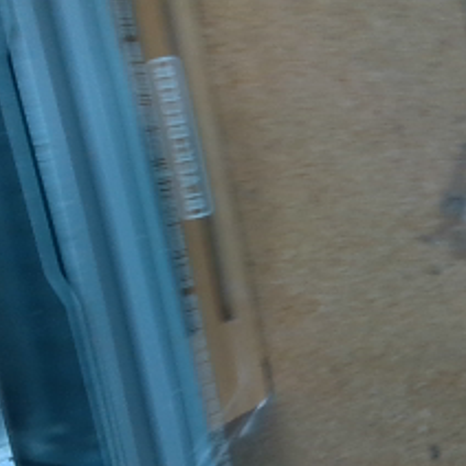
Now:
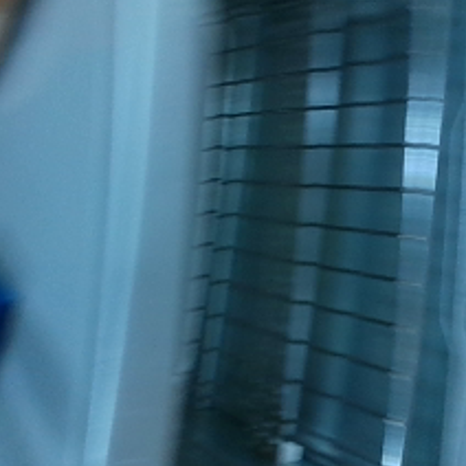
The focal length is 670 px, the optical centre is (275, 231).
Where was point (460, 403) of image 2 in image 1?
[93, 355]
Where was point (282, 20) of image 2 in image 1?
out of view
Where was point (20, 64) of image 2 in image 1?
out of view
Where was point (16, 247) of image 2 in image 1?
out of view
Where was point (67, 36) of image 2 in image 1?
out of view
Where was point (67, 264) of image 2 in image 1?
out of view
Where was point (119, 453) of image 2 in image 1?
out of view
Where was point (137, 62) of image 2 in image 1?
out of view
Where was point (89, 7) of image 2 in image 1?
out of view
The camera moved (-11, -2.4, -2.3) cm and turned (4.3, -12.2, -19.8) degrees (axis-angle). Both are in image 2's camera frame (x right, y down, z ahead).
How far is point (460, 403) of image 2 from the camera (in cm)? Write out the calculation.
In image 1: (93, 355)
Lens distortion: small
Without the rotation = (93, 355) rotated by (-4.3, 12.2, 19.8) degrees = (197, 357)
Disparity in x = 197 - 460 = -263 px
Pixels from centre = 197 - 275 = -78 px
Depth = (focal length × move right - pixels from centre × move ahead) / disparity = (670 × (-11) - (-78) × (-2.3)) / (-263) = (-7370 - 179.4) / (-263) = -7549.4 / (-263) = 28.7 cm
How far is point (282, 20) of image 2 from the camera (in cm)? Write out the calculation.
In image 1: out of view, so can't triangulate
Depth by eye ≈ 44.4 cm
